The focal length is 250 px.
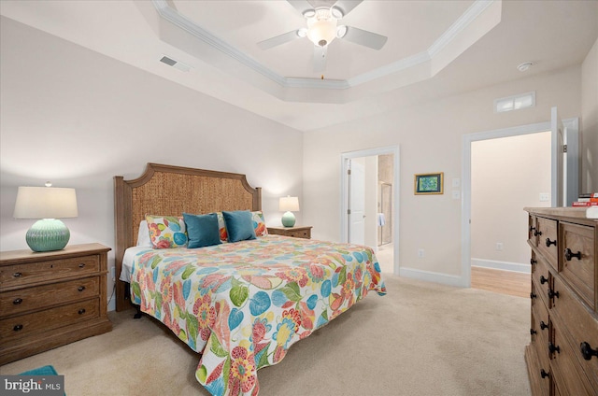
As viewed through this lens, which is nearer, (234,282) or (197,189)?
(234,282)

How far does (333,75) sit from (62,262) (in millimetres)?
3766

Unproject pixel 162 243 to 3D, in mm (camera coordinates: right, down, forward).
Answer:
(-1454, 481, 2691)

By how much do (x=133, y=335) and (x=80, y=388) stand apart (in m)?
0.65

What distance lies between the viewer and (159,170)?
10.4 ft

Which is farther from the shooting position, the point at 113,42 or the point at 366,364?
the point at 113,42

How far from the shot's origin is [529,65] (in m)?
2.82

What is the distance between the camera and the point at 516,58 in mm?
2689

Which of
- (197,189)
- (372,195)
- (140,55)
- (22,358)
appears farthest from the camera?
(372,195)

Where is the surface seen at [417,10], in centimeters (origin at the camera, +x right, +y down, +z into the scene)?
(112, -178, 241)

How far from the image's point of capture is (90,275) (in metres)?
2.23

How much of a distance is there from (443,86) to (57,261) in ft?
15.0

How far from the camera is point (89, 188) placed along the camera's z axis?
269 centimetres

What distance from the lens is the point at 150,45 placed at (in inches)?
102

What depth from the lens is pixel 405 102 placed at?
392cm

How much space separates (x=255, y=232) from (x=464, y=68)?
330 centimetres

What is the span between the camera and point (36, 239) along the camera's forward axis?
6.94 feet

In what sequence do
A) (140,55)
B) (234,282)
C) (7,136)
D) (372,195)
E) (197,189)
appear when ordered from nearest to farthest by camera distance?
(234,282) < (7,136) < (140,55) < (197,189) < (372,195)

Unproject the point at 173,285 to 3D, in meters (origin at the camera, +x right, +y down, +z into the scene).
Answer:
(-0.95, 0.66, 1.91)

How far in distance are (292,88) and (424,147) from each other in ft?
7.30

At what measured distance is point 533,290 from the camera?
173cm

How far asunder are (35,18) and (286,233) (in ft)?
12.1
